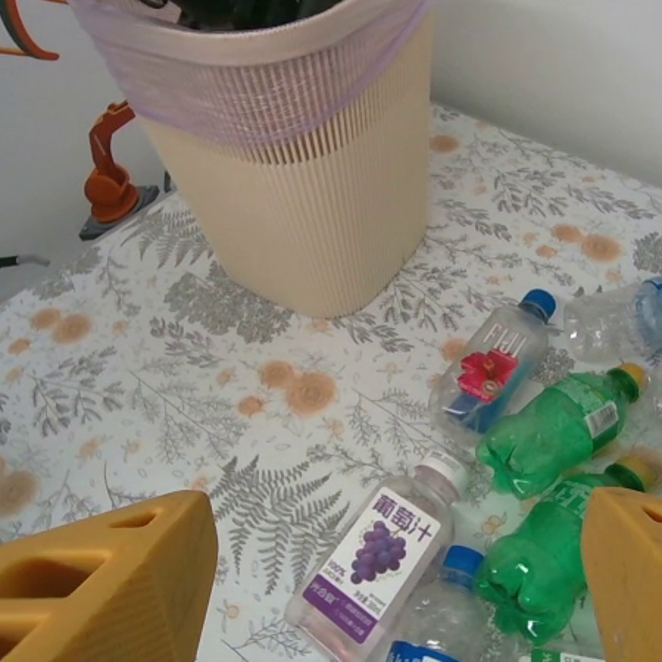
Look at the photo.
Looking from the camera, where would a wedge on the grape-label bottle located at <350, 599> stop it from drifting sideways into the blue-labelled bottle located at <506, 349>, left or right?
=> Right
If the camera pans steadily, which direction, left or right, makes the blue-labelled bottle located at <506, 349> drop out of view soonest?
=> Left
